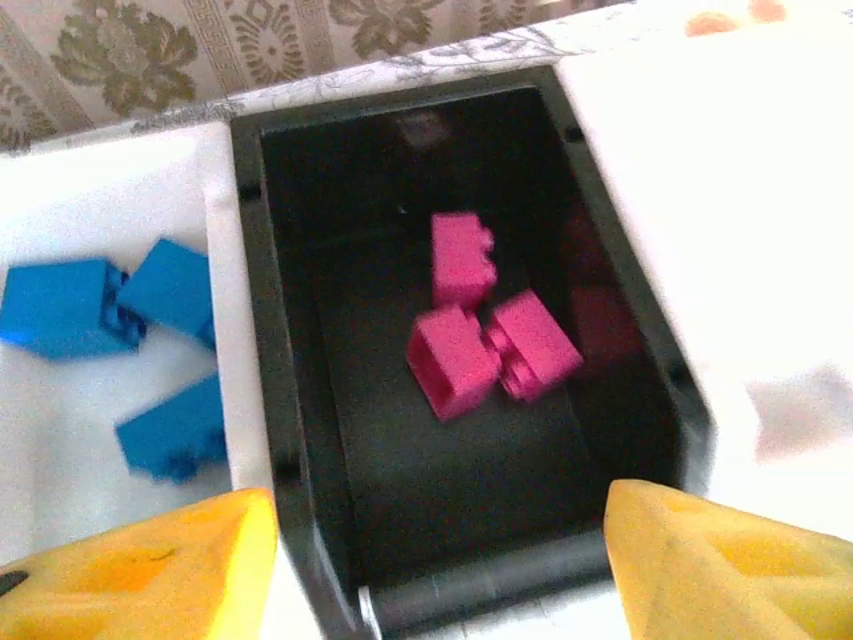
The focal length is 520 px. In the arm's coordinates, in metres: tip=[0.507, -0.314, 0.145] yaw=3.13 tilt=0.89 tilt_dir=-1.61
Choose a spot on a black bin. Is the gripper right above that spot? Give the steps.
Black bin: at (281, 372)
Where the gripper would land: (429, 538)
Error right in the image ≈ -0.042 m
Error up in the image ≈ 0.041 m
Image right, in the arm's axes = (cos(yaw), sin(yaw)) = (cos(3.13), sin(3.13)) = (-1.000, 0.012)
Image up, in the arm's axes = (-sin(yaw), cos(yaw)) = (-0.012, -1.000)
Move = error right × image right + error up × image up = -0.042 × (-1.000, 0.012) + 0.041 × (-0.012, -1.000) = (0.042, -0.042) m
Goal = tip + move = (0.507, -0.314) + (0.042, -0.042) = (0.549, -0.356) m
Distance to move = √(0.042² + (-0.042)²) = 0.059 m
Lined up (within 0.02 m)? 0.059 ≥ 0.02, so no
